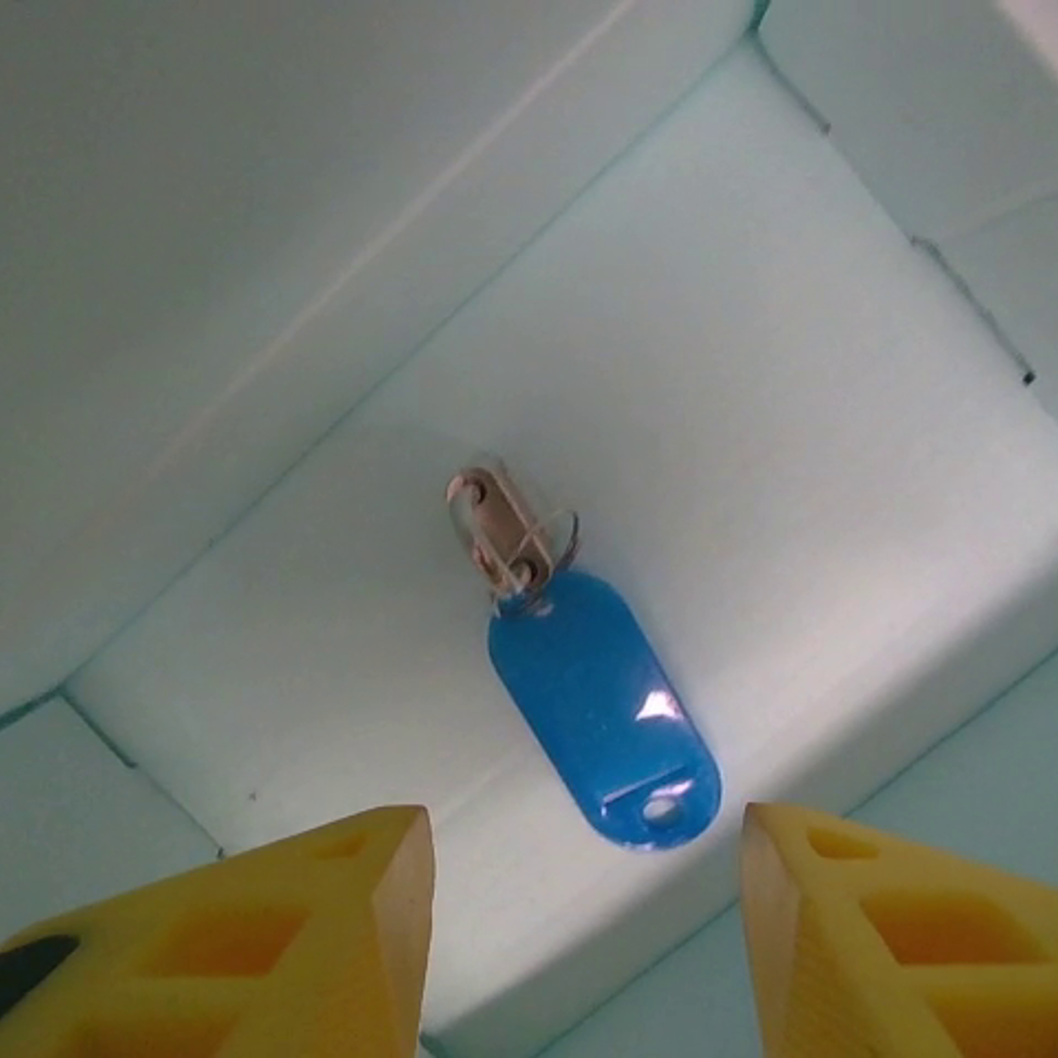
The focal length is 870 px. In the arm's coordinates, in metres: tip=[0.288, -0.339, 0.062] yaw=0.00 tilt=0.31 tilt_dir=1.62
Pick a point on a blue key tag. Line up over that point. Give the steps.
Blue key tag: pixel (576, 662)
Where the gripper would land: (586, 736)
Gap right in the picture ≈ -0.002 m
Gap up in the picture ≈ 0.012 m
Picture right, in the arm's axes = (cos(yaw), sin(yaw)) = (cos(0.00), sin(0.00)) = (1.000, 0.000)
Picture up, in the arm's axes = (-sin(yaw), cos(yaw)) = (0.000, 1.000)
Move = gap right * picture right + gap up * picture up = -0.002 * (1.000, 0.000) + 0.012 * (0.000, 1.000) = (-0.002, 0.012) m
Goal = tip + move = (0.288, -0.339) + (-0.002, 0.012) = (0.286, -0.327) m
Distance to move = sqrt((-0.002)^2 + 0.012^2) = 0.012 m
Lined up to begin with (within 0.02 m)? 0.012 < 0.02, so yes
